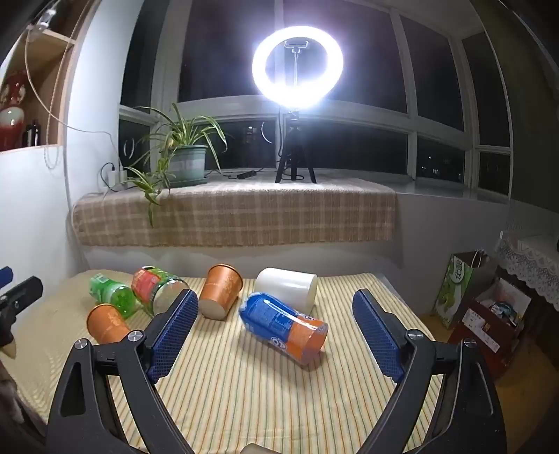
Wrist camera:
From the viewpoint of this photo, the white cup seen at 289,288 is 33 centimetres away.
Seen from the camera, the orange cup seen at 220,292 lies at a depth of 33 centimetres.
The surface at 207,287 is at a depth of 34 centimetres.
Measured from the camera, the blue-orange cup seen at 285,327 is 25 centimetres away.
